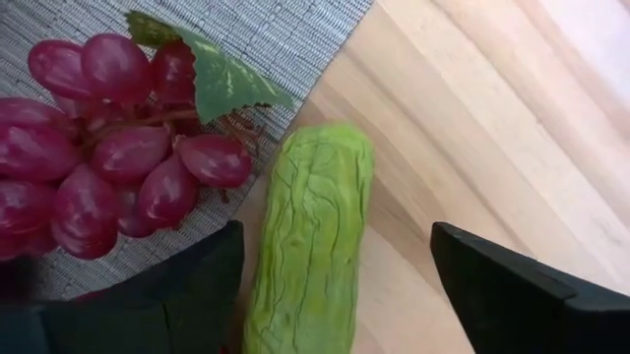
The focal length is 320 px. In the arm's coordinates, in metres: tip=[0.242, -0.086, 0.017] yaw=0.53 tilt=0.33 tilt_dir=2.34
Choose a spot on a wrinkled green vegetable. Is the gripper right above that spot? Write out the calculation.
Wrinkled green vegetable: pixel (310, 236)
Going straight down, the gripper lands at: (343, 232)
Error right in the picture ≈ -0.010 m
Error up in the picture ≈ 0.000 m
Picture right, in the arm's axes = (cos(yaw), sin(yaw)) = (cos(0.53), sin(0.53)) = (0.863, 0.506)
Picture up, in the arm's axes = (-sin(yaw), cos(yaw)) = (-0.506, 0.863)
Move = error right * picture right + error up * picture up = -0.010 * (0.863, 0.506) + 0.000 * (-0.506, 0.863) = (-0.009, -0.005) m
Goal = tip + move = (0.242, -0.086) + (-0.009, -0.005) = (0.233, -0.091) m
Distance to move = sqrt((-0.009)^2 + (-0.005)^2) = 0.010 m
Lined up (within 0.02 m)? 0.010 < 0.02, so yes
